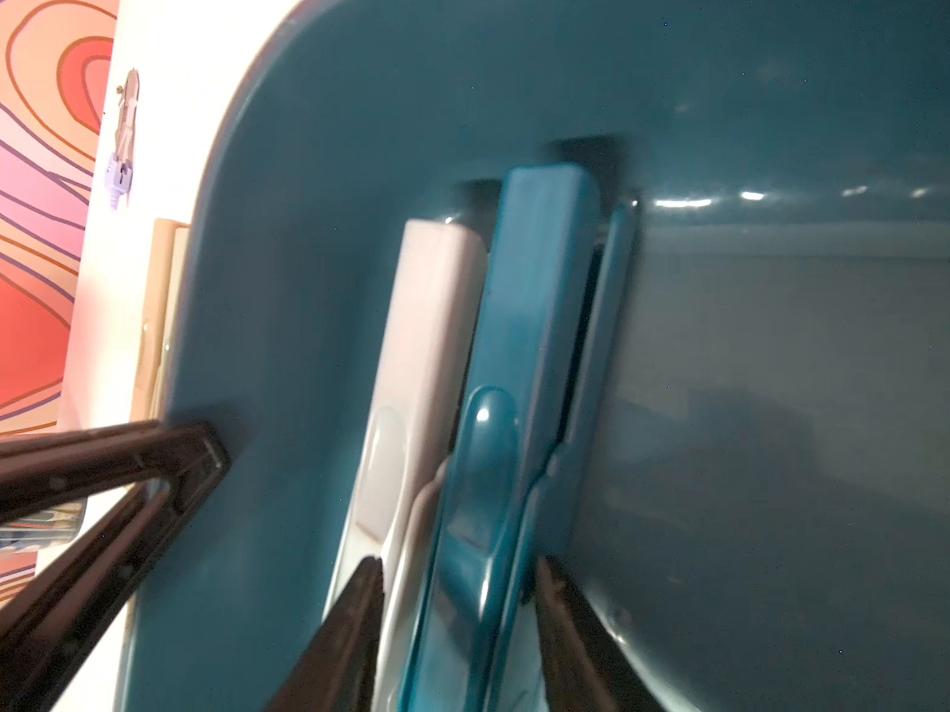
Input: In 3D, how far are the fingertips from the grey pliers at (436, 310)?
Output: Estimated at 2.5 in.
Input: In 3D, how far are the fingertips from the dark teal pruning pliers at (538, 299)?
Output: Estimated at 2.5 in.
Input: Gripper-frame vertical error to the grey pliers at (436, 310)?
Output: The gripper's vertical error to the grey pliers at (436, 310), expressed in its own frame, is 1.8 in up.
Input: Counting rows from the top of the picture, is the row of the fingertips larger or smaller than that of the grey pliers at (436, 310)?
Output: The row number is larger for the fingertips.
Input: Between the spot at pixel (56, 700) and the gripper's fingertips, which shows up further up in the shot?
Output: In the shot, the gripper's fingertips appear further up.
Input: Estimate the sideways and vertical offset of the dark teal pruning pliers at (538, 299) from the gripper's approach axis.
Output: You'd move 0.7 in to the right and 2.1 in up.
